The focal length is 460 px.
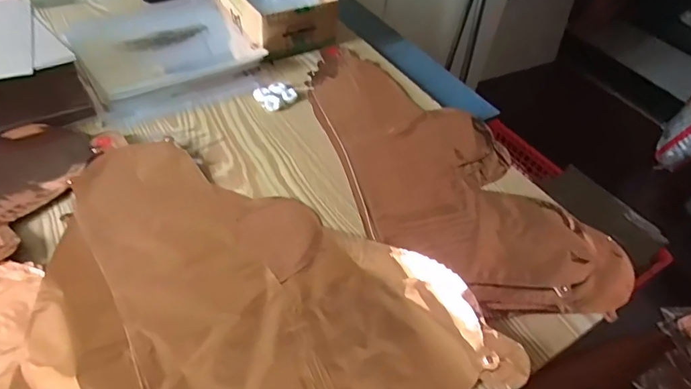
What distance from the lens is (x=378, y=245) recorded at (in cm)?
45.8

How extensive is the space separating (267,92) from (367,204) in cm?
22.3

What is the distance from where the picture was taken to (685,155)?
1.779 meters

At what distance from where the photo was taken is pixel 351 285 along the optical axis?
0.429m

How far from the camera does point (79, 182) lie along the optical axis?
48.3cm

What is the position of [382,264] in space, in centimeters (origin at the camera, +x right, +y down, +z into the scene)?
(3.5, 6.8, 44.3)

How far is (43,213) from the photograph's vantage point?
0.457 m

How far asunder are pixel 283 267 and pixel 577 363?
605mm

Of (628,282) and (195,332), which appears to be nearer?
(195,332)

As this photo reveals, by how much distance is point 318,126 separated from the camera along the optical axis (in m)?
0.584

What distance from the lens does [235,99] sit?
1.984ft

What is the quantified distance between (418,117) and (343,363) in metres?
0.342

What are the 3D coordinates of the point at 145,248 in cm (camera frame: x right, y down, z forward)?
(-19.1, 5.2, 44.0)

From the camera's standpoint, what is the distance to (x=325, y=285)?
42.8 cm

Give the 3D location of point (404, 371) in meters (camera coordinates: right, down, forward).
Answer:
(0.049, 0.145, 0.377)

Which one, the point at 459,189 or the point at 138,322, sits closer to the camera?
the point at 138,322

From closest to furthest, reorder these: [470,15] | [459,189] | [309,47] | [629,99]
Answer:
[459,189] < [309,47] < [470,15] < [629,99]

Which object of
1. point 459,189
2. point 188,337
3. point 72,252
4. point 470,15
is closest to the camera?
point 188,337

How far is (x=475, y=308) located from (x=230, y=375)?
21.1cm

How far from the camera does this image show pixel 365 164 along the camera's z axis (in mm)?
542

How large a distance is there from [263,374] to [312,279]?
0.097m

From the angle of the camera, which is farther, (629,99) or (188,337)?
(629,99)

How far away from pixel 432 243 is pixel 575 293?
0.145m
